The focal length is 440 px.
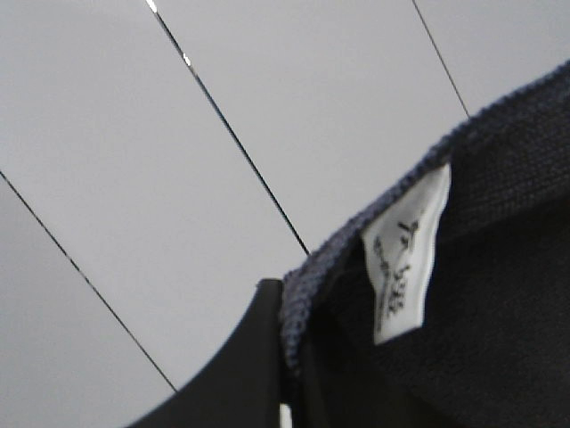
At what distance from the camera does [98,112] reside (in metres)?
0.77

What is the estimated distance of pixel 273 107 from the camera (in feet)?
2.62

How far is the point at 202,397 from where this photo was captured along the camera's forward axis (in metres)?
0.07

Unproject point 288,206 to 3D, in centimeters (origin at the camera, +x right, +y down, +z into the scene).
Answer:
(0.9, 2.3, 84.7)

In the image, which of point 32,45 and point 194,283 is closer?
point 32,45

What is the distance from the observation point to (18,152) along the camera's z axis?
0.77 metres

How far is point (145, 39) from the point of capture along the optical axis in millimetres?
750

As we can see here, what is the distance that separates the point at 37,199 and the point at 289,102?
1.589 feet

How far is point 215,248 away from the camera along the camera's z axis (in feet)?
2.79

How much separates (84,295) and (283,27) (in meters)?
0.62

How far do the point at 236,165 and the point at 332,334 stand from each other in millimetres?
742

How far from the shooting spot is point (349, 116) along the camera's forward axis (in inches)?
32.13

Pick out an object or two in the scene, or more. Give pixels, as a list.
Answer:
- white label (405, 259)

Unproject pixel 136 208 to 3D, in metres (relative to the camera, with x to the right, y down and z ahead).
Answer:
(-0.271, 0.025, 0.815)

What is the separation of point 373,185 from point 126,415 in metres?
0.69

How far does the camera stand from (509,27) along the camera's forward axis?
79.6 centimetres
